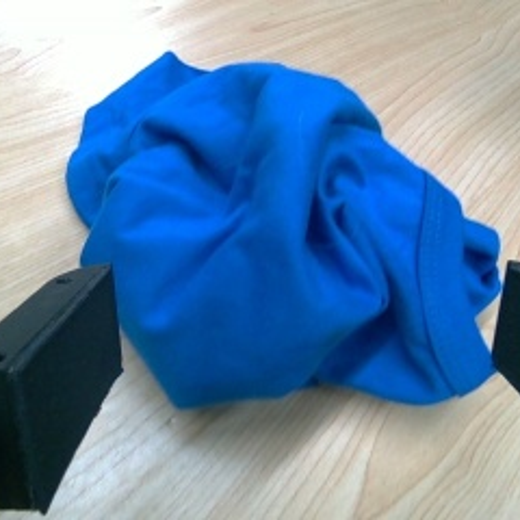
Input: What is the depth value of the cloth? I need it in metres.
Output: ~0.124 metres.
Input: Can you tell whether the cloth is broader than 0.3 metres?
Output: No.
